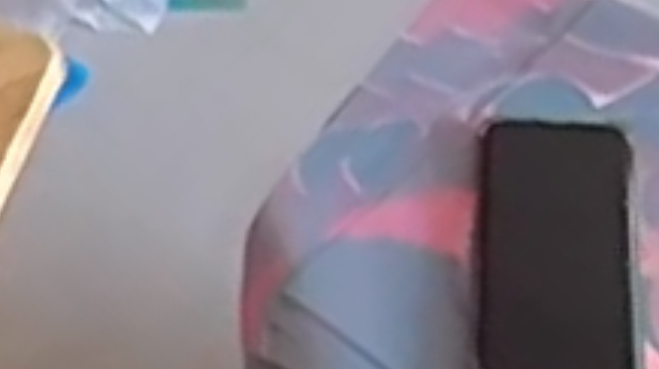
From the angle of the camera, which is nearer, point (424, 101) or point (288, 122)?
point (424, 101)

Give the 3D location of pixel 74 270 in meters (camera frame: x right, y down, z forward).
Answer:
(-0.197, 0.067, 1.290)

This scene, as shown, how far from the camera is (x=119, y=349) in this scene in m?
1.266

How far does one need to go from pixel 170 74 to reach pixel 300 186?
0.618 metres

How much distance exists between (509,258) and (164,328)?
540 mm

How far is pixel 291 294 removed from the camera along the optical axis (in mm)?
807

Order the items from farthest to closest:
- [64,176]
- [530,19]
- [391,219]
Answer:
1. [64,176]
2. [530,19]
3. [391,219]

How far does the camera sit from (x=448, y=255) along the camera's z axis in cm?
81.4

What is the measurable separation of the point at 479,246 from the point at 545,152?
6.4 centimetres

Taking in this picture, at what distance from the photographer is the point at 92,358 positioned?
1.248 m

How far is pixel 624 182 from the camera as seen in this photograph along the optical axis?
836 millimetres

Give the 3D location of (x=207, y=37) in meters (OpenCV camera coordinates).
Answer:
(-0.107, -0.128, 1.464)

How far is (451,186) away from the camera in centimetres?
83.6

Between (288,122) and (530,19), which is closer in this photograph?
(530,19)

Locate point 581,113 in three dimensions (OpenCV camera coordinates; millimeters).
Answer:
(127, -36, 865)

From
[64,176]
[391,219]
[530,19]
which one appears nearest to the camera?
[391,219]

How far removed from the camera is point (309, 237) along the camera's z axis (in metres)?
0.824

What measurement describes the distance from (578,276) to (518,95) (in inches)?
4.63

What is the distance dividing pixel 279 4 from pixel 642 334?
2.510ft

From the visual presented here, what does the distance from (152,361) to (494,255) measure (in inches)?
20.44

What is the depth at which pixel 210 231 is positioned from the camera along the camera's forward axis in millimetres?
1371

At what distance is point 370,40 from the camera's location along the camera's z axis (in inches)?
60.04

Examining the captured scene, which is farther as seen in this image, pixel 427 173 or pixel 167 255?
pixel 167 255
